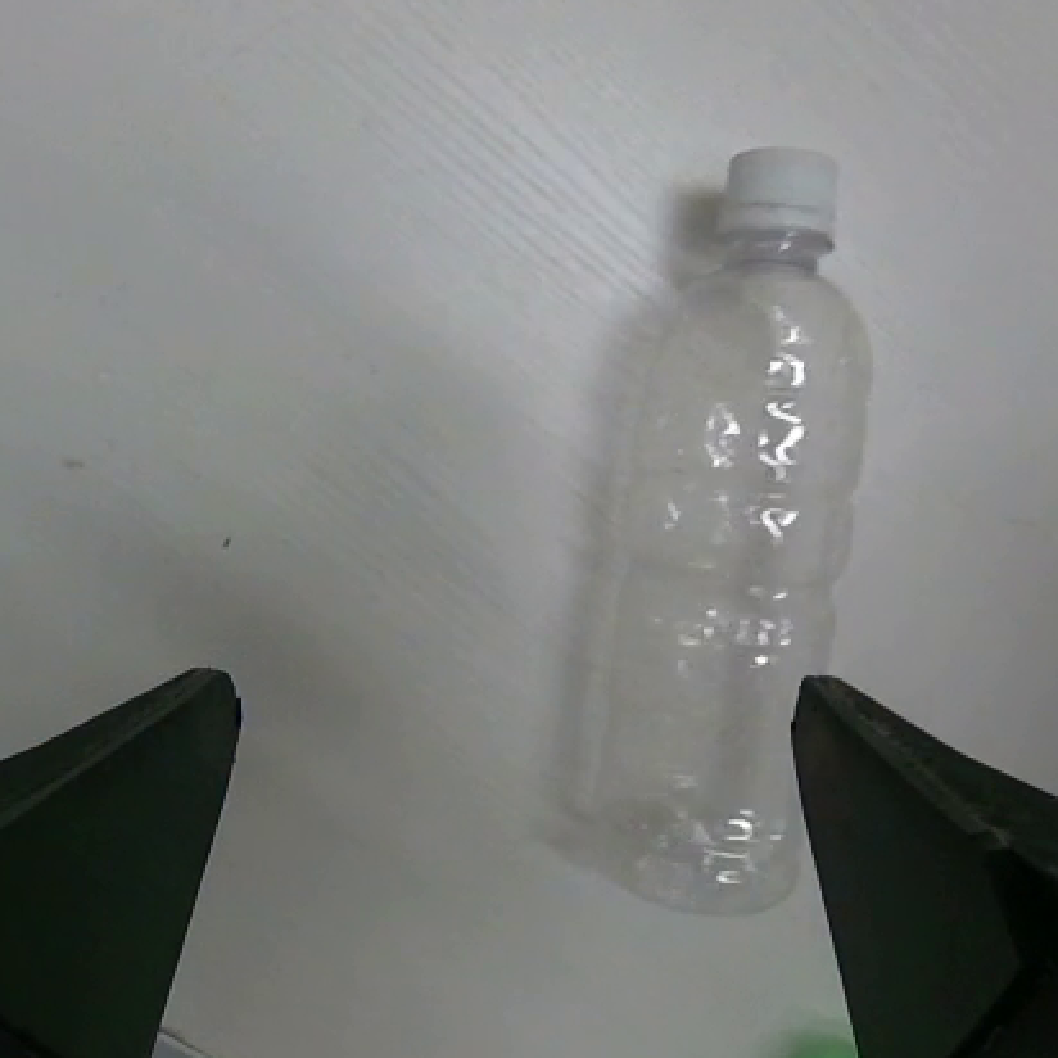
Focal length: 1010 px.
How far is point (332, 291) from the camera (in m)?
0.291
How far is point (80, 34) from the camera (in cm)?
27.0
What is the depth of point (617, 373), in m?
0.307
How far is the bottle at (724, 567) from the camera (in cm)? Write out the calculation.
Real span ~ 24.5 cm
Edges: (674, 905), (786, 150)
Span in the image = sqrt((786 - 674)**2 + (905 - 150)**2) = 763 px
Distance = focal length * real span / span in the image = 1010 * 24.5 / 763 = 32.4 cm
